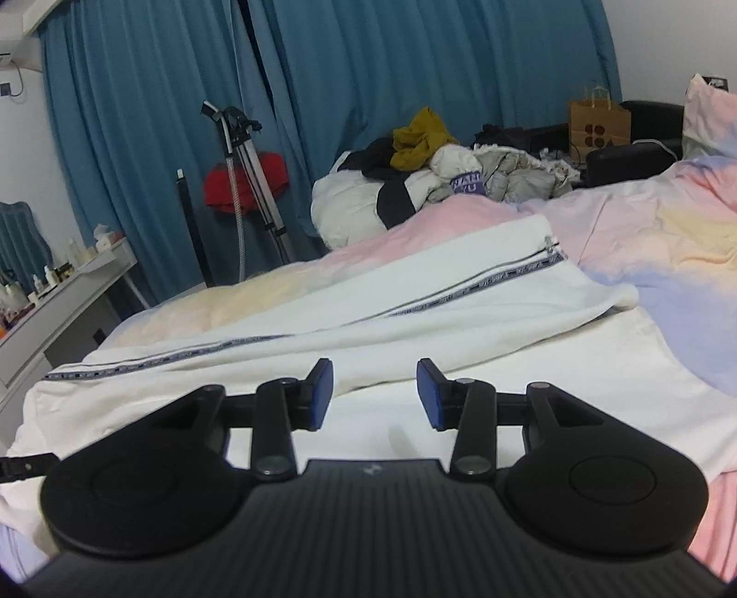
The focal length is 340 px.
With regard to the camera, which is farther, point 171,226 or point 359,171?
point 171,226

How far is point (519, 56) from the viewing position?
4.059 ft

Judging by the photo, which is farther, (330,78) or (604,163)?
(330,78)

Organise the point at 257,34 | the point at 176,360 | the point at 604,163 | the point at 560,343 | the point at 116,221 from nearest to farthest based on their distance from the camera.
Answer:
the point at 560,343 → the point at 176,360 → the point at 604,163 → the point at 257,34 → the point at 116,221

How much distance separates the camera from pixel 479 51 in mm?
1243

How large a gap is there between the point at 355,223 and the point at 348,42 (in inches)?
35.16

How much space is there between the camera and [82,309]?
44.66 inches

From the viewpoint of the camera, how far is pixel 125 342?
0.570 metres

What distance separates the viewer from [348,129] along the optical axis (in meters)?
1.416

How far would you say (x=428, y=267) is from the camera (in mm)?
469

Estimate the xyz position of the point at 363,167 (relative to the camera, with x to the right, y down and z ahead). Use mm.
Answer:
(-49, -475, 1273)

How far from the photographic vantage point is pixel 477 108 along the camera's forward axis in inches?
54.34

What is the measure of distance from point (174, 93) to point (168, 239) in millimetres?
790

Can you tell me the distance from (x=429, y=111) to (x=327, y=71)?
1.637 ft

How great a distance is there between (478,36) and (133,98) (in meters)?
1.734

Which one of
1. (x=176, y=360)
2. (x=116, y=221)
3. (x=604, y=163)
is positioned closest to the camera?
(x=176, y=360)

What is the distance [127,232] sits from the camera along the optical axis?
157.7cm

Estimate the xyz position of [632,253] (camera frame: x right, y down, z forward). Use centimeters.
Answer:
(36.5, -5.1, 38.9)

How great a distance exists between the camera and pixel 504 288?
409 mm

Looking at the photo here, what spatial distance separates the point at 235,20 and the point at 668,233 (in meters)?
1.777

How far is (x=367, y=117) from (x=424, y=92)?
11.19 inches

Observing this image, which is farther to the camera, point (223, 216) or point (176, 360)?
point (223, 216)

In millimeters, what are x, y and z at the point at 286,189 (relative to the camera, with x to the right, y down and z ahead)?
(-422, -470, 1530)
